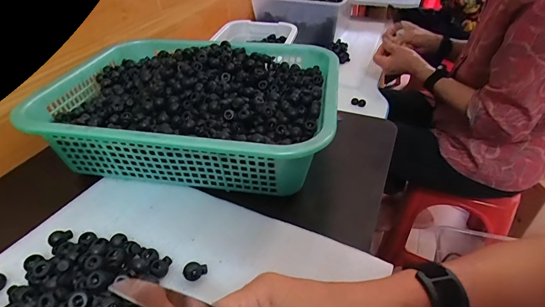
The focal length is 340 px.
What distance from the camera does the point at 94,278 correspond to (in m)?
0.30

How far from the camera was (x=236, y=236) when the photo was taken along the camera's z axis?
0.37m

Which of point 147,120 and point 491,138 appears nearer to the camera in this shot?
point 147,120

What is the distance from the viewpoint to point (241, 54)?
56.3cm

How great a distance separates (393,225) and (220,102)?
0.88 m

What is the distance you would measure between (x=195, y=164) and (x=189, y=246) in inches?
3.70

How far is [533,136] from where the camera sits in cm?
71.1

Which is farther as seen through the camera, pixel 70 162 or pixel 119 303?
pixel 70 162

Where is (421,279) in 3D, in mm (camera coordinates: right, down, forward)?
(109, 92, 246)

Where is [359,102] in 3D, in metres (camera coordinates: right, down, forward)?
(0.214, -0.125, 0.825)

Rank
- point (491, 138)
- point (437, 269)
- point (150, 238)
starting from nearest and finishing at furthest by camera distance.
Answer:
point (437, 269)
point (150, 238)
point (491, 138)

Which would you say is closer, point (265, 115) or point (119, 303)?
point (119, 303)

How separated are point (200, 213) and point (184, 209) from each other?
0.02 m

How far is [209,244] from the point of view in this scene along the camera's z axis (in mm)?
365

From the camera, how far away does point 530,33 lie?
2.004ft

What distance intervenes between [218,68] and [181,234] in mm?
268

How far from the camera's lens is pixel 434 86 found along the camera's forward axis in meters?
0.78

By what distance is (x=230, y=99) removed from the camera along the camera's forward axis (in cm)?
49.1

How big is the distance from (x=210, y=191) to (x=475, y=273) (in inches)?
11.55

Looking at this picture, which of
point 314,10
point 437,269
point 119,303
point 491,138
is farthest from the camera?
point 314,10

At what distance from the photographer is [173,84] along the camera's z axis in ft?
1.61

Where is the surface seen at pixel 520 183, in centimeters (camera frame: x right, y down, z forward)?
(58.2, 7.1, 78.4)

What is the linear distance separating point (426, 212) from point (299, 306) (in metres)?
1.04
